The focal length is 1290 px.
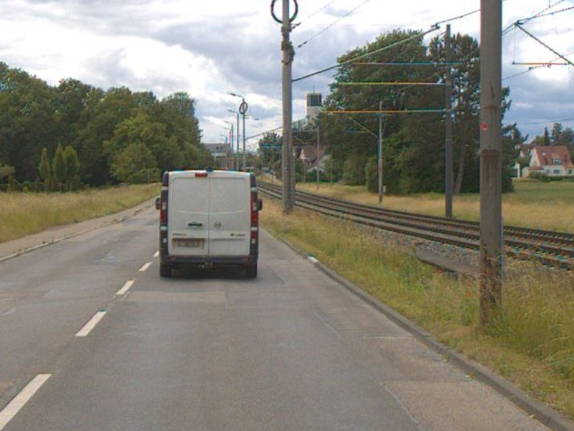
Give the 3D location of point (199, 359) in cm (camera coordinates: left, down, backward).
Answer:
(83, 130, -1231)

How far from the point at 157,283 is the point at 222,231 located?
148 centimetres

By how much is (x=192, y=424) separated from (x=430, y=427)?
1.61 metres

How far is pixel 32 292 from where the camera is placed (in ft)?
69.2

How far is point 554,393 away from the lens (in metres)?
9.61

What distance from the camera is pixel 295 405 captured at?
954cm

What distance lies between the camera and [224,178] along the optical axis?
2310cm

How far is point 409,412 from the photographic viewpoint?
949 centimetres

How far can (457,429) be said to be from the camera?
8.72 meters

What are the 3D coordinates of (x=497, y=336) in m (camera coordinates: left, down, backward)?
(-2.04, 1.11, -12.63)

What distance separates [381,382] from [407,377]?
0.25 meters

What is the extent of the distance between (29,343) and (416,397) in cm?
524

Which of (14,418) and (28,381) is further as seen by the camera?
(28,381)

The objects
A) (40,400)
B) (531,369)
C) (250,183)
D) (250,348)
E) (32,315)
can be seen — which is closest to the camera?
(40,400)

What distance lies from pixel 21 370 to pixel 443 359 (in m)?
3.94

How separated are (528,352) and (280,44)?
35.8m

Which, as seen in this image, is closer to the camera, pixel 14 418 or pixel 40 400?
pixel 14 418

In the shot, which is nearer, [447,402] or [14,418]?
[14,418]

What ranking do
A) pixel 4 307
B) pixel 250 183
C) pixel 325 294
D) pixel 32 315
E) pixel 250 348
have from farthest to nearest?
pixel 250 183
pixel 325 294
pixel 4 307
pixel 32 315
pixel 250 348

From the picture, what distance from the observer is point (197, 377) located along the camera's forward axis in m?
11.0

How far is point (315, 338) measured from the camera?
1433 cm

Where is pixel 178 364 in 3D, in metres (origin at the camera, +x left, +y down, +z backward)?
(1.01, 1.33, -12.05)

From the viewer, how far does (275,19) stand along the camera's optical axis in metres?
46.8
